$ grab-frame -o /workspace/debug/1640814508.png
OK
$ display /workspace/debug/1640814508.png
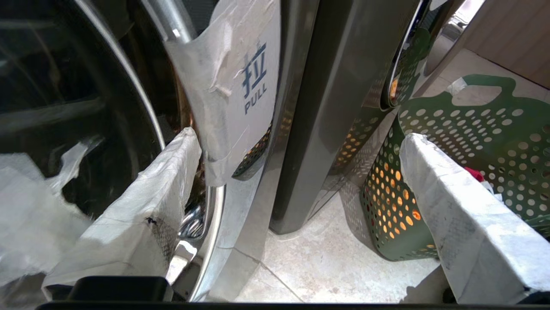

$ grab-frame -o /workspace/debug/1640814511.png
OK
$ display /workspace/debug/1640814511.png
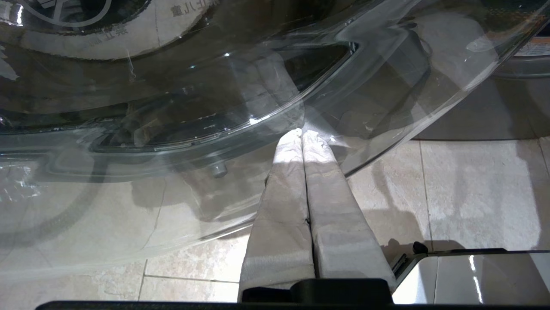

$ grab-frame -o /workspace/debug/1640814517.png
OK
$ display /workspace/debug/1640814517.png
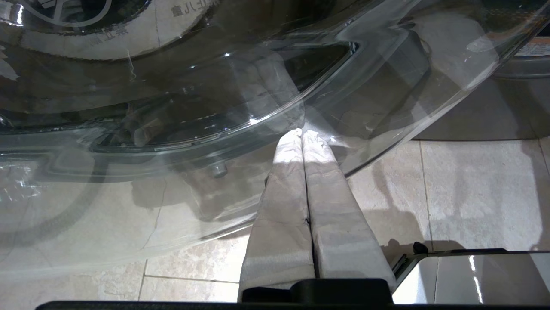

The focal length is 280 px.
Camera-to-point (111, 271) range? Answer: 63.4 cm
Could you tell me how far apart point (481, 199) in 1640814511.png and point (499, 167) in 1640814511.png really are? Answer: 11.3 cm
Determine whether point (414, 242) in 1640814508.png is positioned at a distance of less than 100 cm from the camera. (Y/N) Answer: Y
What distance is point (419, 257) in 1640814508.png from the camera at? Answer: 65.2 cm
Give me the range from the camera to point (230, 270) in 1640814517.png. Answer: 63.9 cm
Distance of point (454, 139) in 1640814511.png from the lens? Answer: 75.3 cm
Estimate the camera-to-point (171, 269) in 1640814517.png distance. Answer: 63.9 cm
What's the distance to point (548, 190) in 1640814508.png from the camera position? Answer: 56.5 cm
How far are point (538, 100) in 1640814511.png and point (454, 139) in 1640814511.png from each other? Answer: 20.4 cm
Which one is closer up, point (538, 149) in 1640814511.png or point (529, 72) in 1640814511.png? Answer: Point (529, 72) in 1640814511.png
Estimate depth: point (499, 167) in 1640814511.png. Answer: 74.2 cm
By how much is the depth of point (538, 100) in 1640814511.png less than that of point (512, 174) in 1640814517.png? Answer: 16.7 cm
